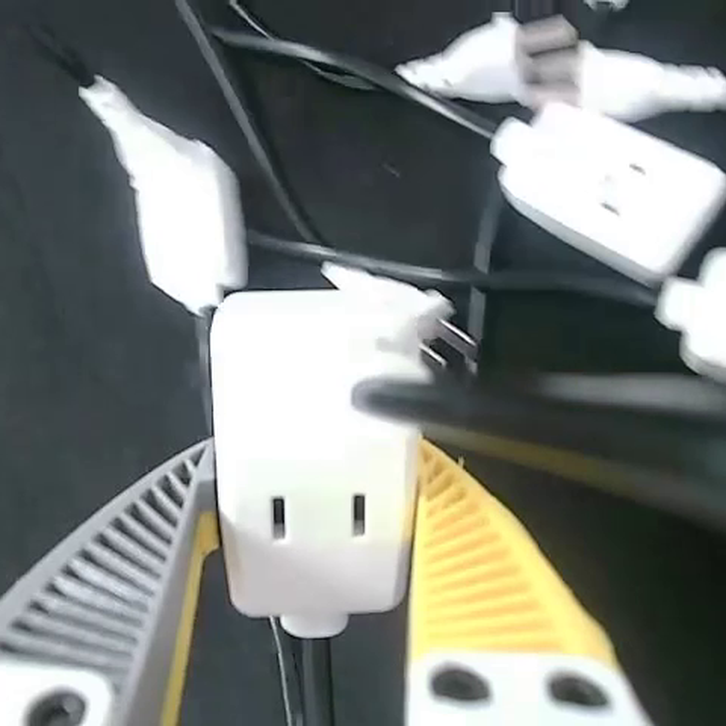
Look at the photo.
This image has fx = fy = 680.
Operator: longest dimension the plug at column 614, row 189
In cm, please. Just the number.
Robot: 7.2
